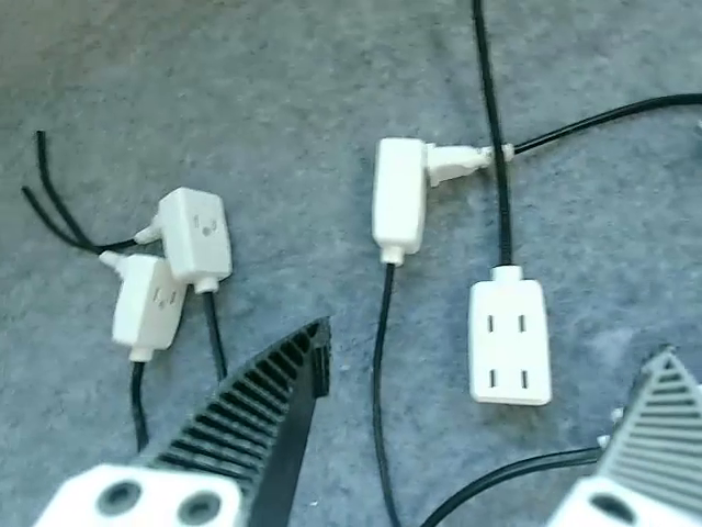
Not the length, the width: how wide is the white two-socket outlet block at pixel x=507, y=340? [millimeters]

The white two-socket outlet block at pixel x=507, y=340 is approximately 32 mm in width.

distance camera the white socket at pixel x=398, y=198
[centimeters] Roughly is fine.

Along the camera's viewing axis, the white socket at pixel x=398, y=198 is 24 cm out.

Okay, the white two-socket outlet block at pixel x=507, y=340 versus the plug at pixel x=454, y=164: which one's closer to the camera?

Checking the white two-socket outlet block at pixel x=507, y=340 against the plug at pixel x=454, y=164, the one with less depth is the white two-socket outlet block.

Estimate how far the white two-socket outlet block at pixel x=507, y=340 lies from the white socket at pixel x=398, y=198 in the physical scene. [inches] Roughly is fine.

The segment joining the white socket at pixel x=398, y=198 and the white two-socket outlet block at pixel x=507, y=340 has a length of 3 in.

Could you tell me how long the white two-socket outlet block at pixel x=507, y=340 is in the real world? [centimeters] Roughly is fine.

The longest visible dimension of the white two-socket outlet block at pixel x=507, y=340 is 6 cm.

